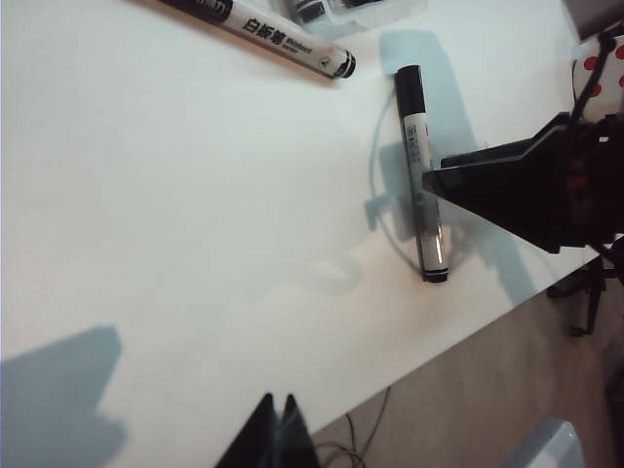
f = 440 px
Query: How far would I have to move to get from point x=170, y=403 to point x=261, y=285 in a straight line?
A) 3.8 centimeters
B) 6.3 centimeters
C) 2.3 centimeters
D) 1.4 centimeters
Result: B) 6.3 centimeters
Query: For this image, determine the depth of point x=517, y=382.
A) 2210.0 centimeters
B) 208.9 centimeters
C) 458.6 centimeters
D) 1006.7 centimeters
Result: B) 208.9 centimeters
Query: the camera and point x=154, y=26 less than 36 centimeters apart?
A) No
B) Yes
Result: B) Yes
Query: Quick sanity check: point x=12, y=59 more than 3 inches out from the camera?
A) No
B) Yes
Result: B) Yes
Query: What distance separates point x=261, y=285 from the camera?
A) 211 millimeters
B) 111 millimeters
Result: A) 211 millimeters
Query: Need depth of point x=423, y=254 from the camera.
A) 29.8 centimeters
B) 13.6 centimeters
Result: A) 29.8 centimeters
